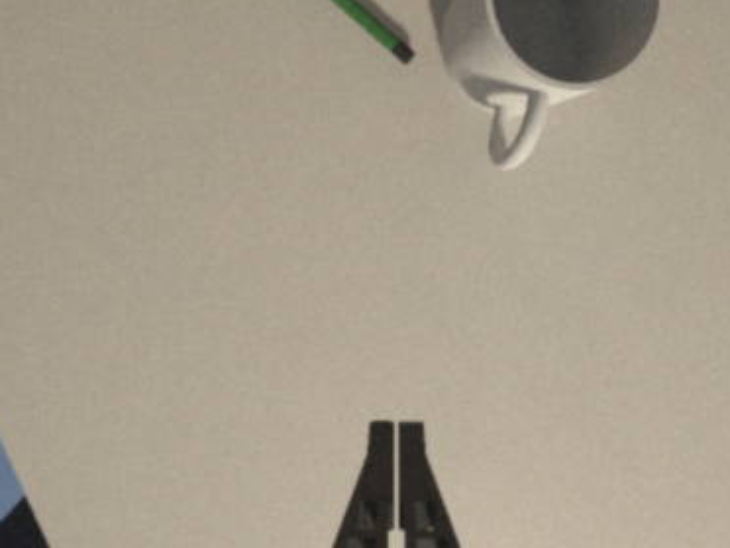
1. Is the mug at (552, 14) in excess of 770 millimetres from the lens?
No
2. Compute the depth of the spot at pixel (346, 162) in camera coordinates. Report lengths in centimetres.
About 33 centimetres.
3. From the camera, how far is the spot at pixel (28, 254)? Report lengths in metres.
Around 0.33 metres.
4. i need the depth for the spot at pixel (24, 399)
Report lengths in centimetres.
Close to 34 centimetres.
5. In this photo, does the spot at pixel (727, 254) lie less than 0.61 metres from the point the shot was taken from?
Yes
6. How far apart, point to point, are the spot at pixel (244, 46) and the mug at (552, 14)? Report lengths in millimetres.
Just about 183 millimetres.
